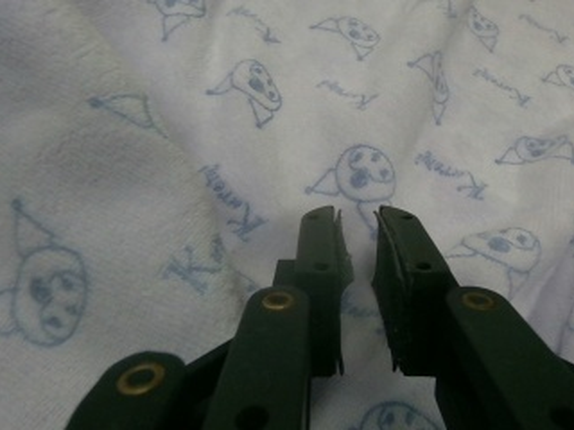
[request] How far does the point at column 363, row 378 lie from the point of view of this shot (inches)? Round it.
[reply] approx. 4 inches
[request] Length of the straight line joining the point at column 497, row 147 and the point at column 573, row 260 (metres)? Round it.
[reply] approx. 0.06 metres
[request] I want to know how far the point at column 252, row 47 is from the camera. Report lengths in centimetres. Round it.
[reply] approx. 16 centimetres
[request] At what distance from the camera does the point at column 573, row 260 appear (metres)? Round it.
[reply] approx. 0.14 metres
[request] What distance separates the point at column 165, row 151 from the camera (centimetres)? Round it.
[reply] approx. 11 centimetres
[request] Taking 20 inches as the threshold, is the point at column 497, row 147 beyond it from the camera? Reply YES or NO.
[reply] NO
